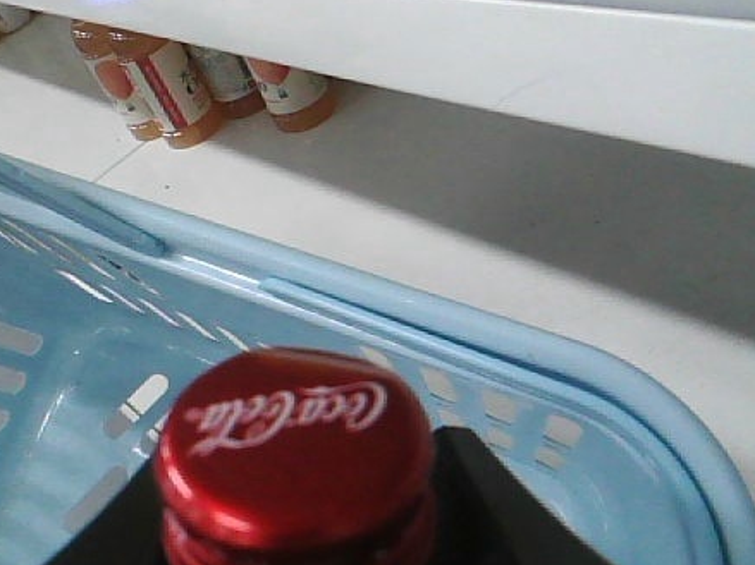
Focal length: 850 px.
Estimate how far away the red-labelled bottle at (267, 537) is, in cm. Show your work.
Actual span ≈ 2.8 cm
Edges: (164, 543), (434, 528)
Apparent span = sqrt((434 - 164)^2 + (543 - 528)^2) = 270 px
Distance from the camera = focal length * actual span / apparent span = 850 * 2.8 / 270 = 8.8 cm
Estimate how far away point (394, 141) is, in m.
0.759
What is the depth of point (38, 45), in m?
1.362
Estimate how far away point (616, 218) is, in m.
0.584
